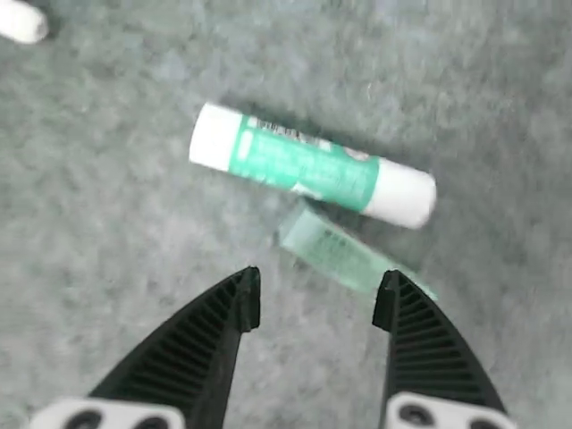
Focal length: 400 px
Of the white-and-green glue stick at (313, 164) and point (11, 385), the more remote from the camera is point (11, 385).
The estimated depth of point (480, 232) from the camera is 16.0 cm.
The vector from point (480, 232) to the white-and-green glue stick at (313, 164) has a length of 8.1 cm.
